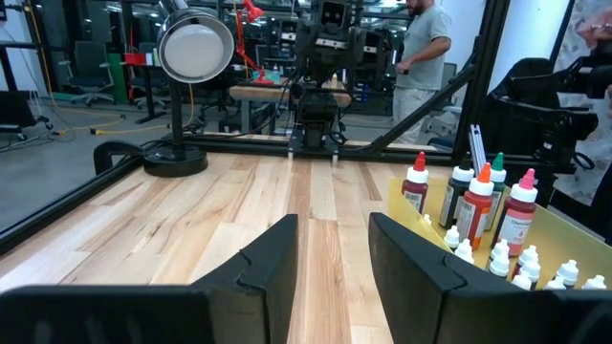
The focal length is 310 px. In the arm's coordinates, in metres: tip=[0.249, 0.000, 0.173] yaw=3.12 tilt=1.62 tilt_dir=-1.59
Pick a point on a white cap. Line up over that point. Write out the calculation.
White cap: pixel (596, 281)
Going straight down, the gripper lands: below the image
Offset right in the image ≈ 0.290 m
Offset up in the image ≈ 0.169 m
Image right, in the arm's axes = (cos(yaw), sin(yaw)) = (cos(3.12), sin(3.12)) = (-1.000, 0.022)
Image up, in the arm's axes = (-sin(yaw), cos(yaw)) = (-0.022, -1.000)
Move = offset right × image right + offset up × image up = 0.290 × (-1.000, 0.022) + 0.169 × (-0.022, -1.000) = (-0.294, -0.163) m
New position = tip + move = (0.249, 0.000) + (-0.294, -0.163) = (-0.045, -0.163) m
Length of the move = √((-0.294)² + (-0.163)²) = 0.336 m
Lined up before moving (within 0.02 m)? 0.336 ≥ 0.02, so no
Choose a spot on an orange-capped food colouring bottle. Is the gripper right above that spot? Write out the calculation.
Orange-capped food colouring bottle: pixel (474, 210)
Going straight down, the gripper lands: below the image
Offset right in the image ≈ 0.216 m
Offset up in the image ≈ 0.279 m
Image right, in the arm's axes = (cos(yaw), sin(yaw)) = (cos(3.12), sin(3.12)) = (-1.000, 0.022)
Image up, in the arm's axes = (-sin(yaw), cos(yaw)) = (-0.022, -1.000)
Move = offset right × image right + offset up × image up = 0.216 × (-1.000, 0.022) + 0.279 × (-0.022, -1.000) = (-0.222, -0.274) m
New position = tip + move = (0.249, 0.000) + (-0.222, -0.274) = (0.027, -0.274) m
Length of the move = √((-0.222)² + (-0.274)²) = 0.353 m
Lined up (within 0.02 m)? 0.353 ≥ 0.02, so no
